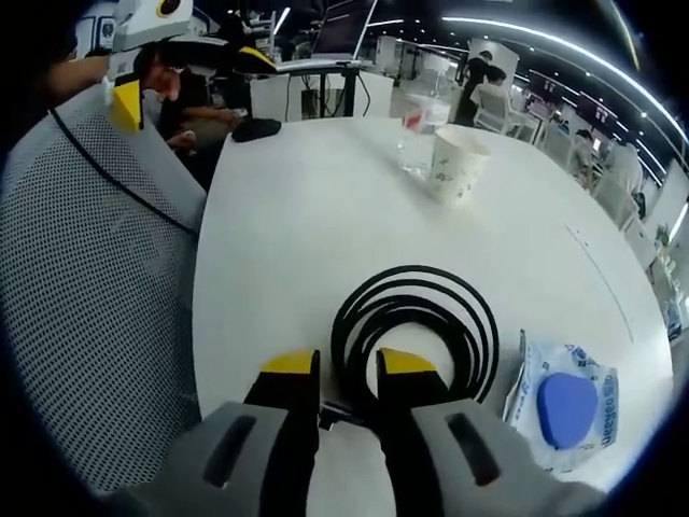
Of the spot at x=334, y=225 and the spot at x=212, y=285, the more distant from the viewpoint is the spot at x=334, y=225.
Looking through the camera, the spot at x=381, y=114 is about 175.9 cm away.
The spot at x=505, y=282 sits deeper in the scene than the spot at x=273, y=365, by 9.8 cm.
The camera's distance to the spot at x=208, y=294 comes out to 16.0 cm.
